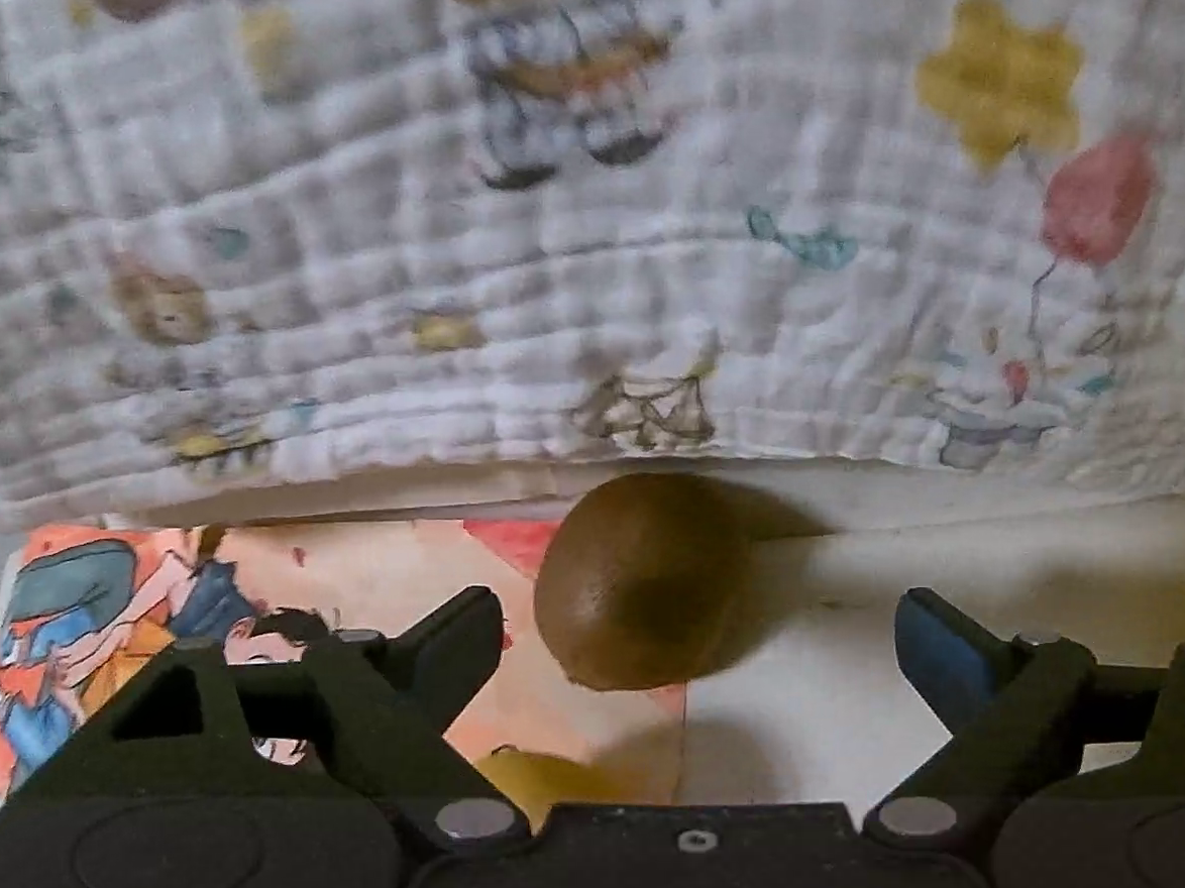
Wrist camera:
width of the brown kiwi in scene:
5 cm
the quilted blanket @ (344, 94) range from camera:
12 cm
